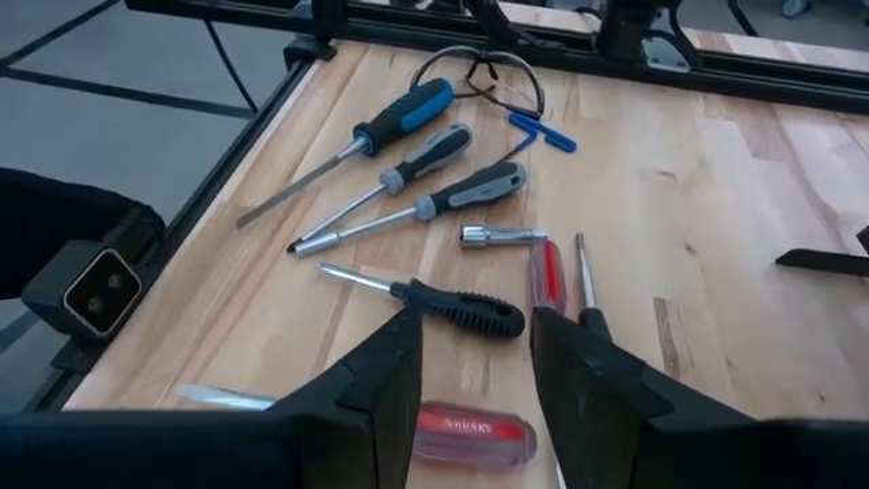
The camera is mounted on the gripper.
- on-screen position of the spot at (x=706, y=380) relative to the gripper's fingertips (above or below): below
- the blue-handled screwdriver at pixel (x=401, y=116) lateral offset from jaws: 4 cm to the left
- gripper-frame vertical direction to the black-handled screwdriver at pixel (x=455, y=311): down
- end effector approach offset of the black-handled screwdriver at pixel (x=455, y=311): 16 cm
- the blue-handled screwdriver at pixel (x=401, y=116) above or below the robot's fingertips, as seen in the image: above
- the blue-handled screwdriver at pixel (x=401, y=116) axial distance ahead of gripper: 33 cm
